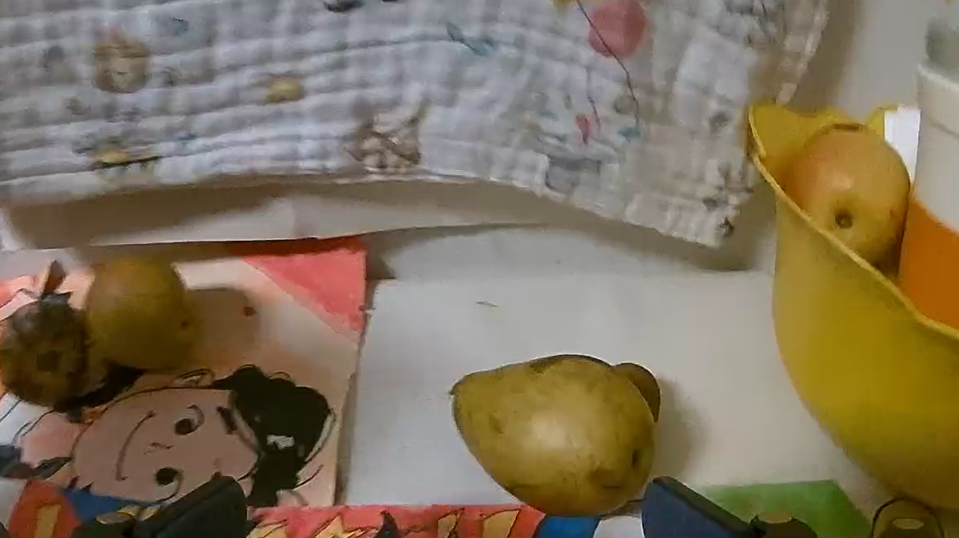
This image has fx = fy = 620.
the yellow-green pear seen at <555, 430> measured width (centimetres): 6.4
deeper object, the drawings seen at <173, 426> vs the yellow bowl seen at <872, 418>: drawings
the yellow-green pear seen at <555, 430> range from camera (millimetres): 177
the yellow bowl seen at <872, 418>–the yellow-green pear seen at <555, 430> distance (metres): 0.116
